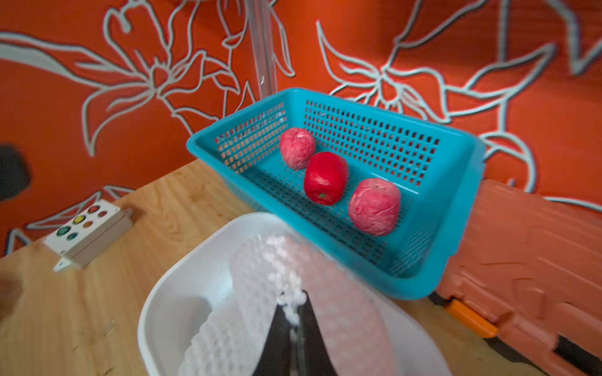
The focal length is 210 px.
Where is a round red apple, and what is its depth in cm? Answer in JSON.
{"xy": [375, 204], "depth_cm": 27.0}
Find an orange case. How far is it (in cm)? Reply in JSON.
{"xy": [523, 272], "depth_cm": 20.4}
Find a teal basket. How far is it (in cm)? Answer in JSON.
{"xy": [427, 157], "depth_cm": 32.7}
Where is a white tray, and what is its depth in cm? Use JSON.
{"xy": [193, 287], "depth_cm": 22.9}
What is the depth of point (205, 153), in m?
0.30
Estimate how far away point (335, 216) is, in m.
0.33
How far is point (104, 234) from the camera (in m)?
0.32
